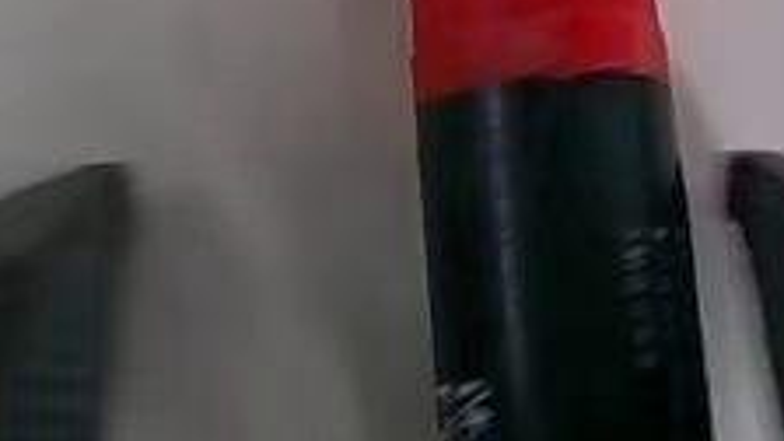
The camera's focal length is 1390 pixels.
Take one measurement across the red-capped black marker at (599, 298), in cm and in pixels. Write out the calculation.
True size ≈ 1.7 cm
Opposite edges: (432, 317), (692, 288)
Size in the image = √((692 - 432)² + (317 - 288)²) = 262 px
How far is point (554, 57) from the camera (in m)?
0.092
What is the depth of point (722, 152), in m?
0.107
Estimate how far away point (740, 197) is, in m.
0.099
